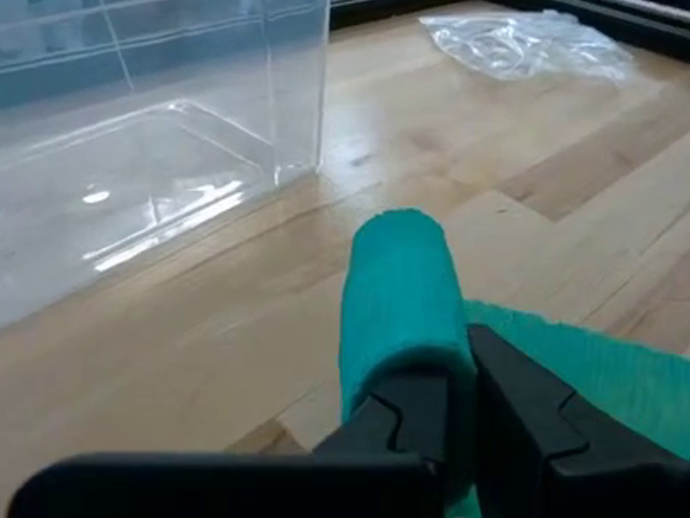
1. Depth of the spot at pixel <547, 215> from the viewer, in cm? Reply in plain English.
The camera sees the spot at pixel <547, 215> at a depth of 29.3 centimetres.
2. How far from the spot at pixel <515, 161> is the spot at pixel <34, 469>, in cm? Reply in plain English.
A straight line from the spot at pixel <34, 469> to the spot at pixel <515, 161> would be 29.0 centimetres long.
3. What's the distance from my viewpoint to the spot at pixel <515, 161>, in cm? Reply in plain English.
Relative to the camera, the spot at pixel <515, 161> sits at a depth of 33.9 centimetres.
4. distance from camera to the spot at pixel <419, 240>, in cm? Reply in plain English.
The spot at pixel <419, 240> lies at roughly 11.0 centimetres from the camera.
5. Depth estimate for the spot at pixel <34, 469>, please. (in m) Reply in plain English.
Along the camera's viewing axis, the spot at pixel <34, 469> is 0.186 metres out.
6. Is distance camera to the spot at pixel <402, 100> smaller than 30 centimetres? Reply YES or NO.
NO
